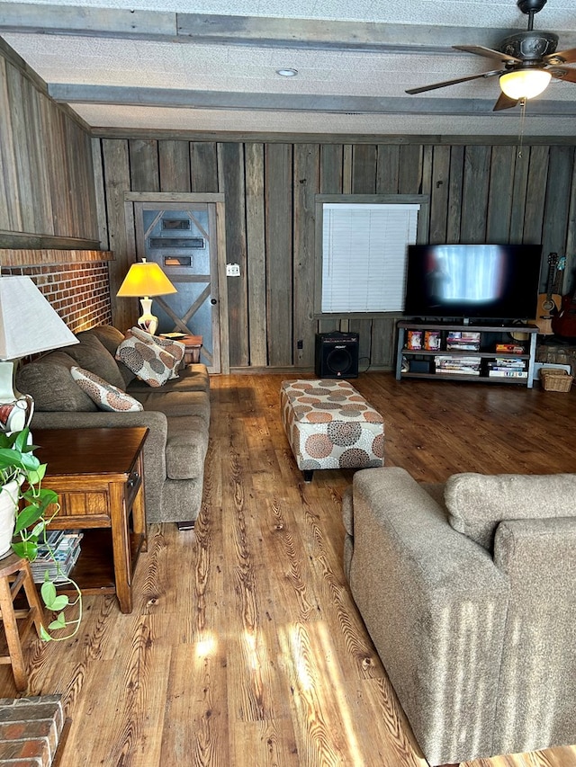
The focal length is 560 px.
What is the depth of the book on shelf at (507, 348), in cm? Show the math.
Edges: (495, 348), (524, 349)
Actual span ≈ 32.4 cm
Apparent span = √((524 − 495)² + (349 − 348)²) = 29 px
Depth = focal length × actual span / apparent span = 560 × 32.4 / 29 = 625.7 cm
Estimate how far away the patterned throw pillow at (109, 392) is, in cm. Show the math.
Edges: (70, 369), (142, 410)
Actual span ≈ 43.4 cm
Apparent span = √((142 − 70)² + (410 − 369)²) = 83 px
Depth = focal length × actual span / apparent span = 560 × 43.4 / 83 = 292.8 cm
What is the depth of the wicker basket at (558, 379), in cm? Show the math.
Edges: (540, 379), (573, 379)
Actual span ≈ 35.0 cm
Apparent span = 573 − 540 = 33 px
Depth = focal length × actual span / apparent span = 560 × 35.0 / 33 = 593.9 cm
